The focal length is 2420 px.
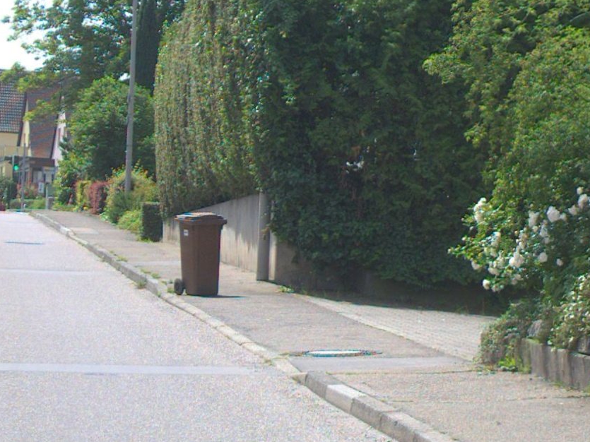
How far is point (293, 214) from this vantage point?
3015 cm

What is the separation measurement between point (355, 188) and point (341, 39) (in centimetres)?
184

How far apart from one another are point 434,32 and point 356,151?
173 centimetres

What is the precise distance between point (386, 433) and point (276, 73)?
1568 cm

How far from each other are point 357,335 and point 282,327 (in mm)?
1273

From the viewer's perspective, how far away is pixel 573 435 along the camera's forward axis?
1353cm

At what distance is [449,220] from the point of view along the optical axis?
29.7 metres

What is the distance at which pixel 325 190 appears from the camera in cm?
2963

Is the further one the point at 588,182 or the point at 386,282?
the point at 386,282

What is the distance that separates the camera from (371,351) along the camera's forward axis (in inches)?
796

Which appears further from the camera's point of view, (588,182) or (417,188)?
(417,188)

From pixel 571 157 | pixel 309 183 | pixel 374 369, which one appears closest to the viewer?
pixel 571 157

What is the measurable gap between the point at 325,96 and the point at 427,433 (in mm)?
16329

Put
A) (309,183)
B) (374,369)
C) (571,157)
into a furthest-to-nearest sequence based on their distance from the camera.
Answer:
(309,183) → (374,369) → (571,157)

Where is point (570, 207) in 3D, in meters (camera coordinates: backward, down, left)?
(-17.89, -0.10, -2.02)

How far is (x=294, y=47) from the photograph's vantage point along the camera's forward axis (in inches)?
1157

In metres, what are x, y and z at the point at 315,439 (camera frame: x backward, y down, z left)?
(-14.24, 1.28, -0.12)

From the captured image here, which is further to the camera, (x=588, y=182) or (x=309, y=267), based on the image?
(x=309, y=267)

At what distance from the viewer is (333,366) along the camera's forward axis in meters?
19.0

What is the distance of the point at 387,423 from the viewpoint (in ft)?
48.1

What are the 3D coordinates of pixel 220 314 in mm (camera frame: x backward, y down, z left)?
(-24968, 961, 767)

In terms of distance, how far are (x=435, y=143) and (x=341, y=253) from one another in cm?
176

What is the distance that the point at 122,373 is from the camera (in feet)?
60.1
